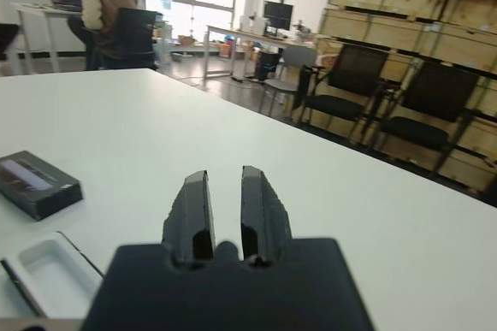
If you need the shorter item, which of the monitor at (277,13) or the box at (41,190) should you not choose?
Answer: the monitor
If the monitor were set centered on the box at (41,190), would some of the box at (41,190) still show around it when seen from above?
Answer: no
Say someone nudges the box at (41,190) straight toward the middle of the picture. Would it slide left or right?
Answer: right
